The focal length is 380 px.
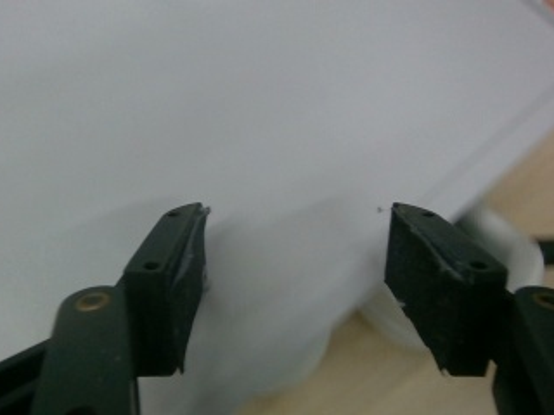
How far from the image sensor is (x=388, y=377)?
0.269 meters

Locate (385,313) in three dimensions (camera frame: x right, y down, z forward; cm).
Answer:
(7.5, 7.5, 26.6)

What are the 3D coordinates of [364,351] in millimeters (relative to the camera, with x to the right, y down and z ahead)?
(62, 104, 272)

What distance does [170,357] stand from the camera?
0.241ft

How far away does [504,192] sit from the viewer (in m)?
0.328

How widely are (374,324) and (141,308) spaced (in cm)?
23.7

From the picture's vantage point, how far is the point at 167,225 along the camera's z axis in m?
0.088

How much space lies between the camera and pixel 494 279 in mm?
71

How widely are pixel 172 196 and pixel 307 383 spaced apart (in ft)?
0.599

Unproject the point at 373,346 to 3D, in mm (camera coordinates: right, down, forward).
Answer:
(69, 101, 274)

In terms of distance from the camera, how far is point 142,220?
0.453 ft

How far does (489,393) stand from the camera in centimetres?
27.4

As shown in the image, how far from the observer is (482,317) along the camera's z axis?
0.238ft

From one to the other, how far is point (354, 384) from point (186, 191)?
197mm

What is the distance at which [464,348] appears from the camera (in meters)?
0.075
